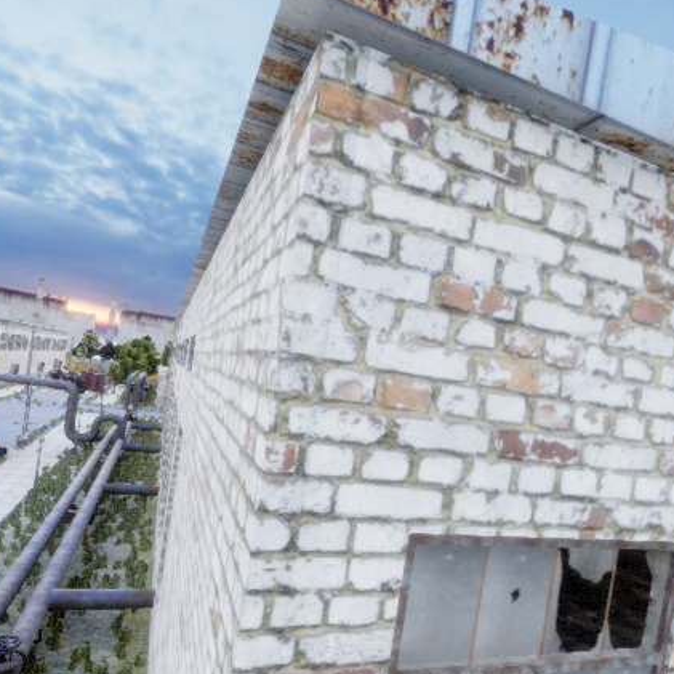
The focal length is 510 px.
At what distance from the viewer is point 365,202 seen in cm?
344

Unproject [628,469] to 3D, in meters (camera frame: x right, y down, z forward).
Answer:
(2.48, 1.13, 4.11)

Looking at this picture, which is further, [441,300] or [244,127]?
[244,127]

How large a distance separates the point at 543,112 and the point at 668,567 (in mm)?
4092

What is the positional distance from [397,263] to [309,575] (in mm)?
2159

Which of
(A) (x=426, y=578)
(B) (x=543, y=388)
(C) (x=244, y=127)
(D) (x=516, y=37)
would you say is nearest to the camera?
(D) (x=516, y=37)

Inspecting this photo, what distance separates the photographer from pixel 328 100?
3.38 meters

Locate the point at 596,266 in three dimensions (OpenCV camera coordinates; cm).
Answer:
(205, -54, 402)

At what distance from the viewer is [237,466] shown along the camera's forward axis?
4.10 m

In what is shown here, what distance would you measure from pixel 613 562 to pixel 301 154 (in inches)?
601

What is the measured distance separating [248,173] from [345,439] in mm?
3779

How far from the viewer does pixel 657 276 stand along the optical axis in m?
4.23

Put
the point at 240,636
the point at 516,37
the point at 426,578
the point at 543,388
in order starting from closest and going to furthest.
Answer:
the point at 240,636 → the point at 516,37 → the point at 543,388 → the point at 426,578

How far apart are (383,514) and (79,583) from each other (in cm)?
1875

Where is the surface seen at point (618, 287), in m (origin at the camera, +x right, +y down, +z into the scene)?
(2.28, -0.39, 4.09)

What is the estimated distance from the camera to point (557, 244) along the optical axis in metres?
3.91

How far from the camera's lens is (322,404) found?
10.8 feet

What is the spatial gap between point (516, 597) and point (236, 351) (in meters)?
9.07

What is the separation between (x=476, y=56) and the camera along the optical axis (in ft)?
11.0

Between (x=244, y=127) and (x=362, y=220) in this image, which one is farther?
(x=244, y=127)

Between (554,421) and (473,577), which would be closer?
(554,421)

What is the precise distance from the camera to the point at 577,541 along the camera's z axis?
13.1ft

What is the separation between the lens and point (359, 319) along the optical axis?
3400mm
